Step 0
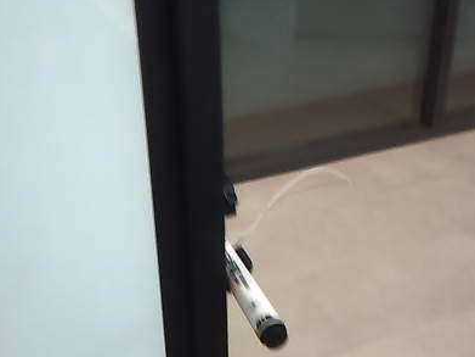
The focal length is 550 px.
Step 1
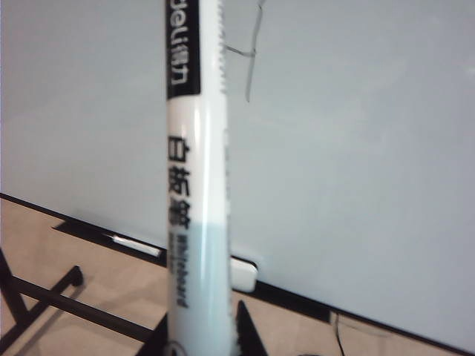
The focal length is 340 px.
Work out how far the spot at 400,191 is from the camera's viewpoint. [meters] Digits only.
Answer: 0.46
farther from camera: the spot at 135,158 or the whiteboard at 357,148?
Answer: spot at 135,158
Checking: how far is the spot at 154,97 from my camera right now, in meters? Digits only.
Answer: 0.51
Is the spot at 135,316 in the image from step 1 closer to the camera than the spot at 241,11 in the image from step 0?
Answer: Yes.
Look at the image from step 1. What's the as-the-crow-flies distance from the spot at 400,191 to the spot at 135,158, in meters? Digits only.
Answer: 0.42
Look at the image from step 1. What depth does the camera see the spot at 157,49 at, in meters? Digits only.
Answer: 0.46
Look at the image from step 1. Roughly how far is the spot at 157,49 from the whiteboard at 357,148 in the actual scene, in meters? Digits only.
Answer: 0.30
